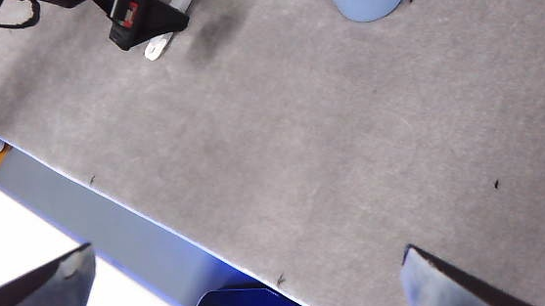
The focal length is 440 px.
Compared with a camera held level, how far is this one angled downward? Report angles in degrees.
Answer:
61
